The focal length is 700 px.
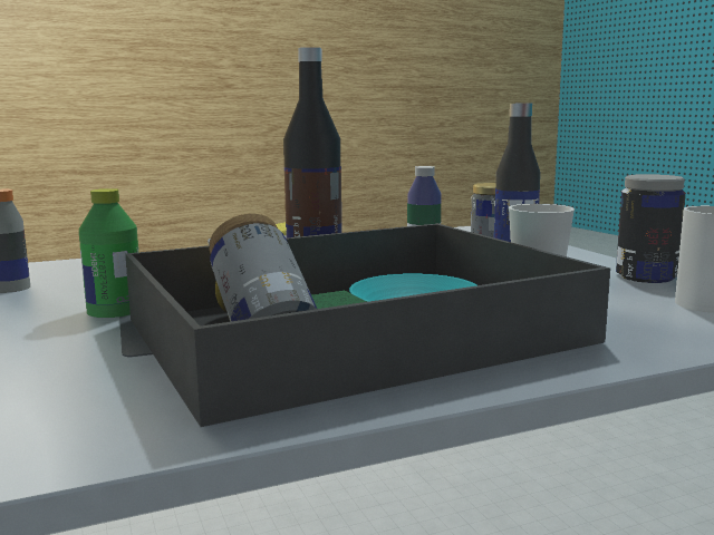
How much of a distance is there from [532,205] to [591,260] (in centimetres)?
27.0

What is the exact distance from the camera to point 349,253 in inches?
34.53

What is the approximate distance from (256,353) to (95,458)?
13.0 centimetres

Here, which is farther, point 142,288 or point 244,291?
point 142,288

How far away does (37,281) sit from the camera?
37.85 inches

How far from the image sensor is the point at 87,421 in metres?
0.530

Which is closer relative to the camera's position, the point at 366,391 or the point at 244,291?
the point at 366,391

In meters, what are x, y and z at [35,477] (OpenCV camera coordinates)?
(-0.206, 0.134, 0.450)

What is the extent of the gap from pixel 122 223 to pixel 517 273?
0.442 m

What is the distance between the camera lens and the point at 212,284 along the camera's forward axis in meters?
0.805

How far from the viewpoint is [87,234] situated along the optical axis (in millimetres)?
768

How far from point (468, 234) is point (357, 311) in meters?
0.347

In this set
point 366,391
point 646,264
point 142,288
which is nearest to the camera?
point 366,391

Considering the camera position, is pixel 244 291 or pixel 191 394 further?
pixel 244 291

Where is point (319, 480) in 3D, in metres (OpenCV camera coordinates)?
(-0.091, 0.522, 1.723)

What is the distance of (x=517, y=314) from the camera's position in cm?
63.1

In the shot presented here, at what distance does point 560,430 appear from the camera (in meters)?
1.975

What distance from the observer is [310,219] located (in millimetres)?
917

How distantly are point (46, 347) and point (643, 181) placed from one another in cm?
72.7

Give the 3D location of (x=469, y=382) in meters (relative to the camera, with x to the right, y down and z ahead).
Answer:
(0.095, 0.098, 0.597)

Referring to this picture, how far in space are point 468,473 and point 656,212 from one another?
104.1cm

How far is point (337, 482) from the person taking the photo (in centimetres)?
171.7

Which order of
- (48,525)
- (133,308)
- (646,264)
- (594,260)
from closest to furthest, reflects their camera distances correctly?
(48,525) < (133,308) < (646,264) < (594,260)
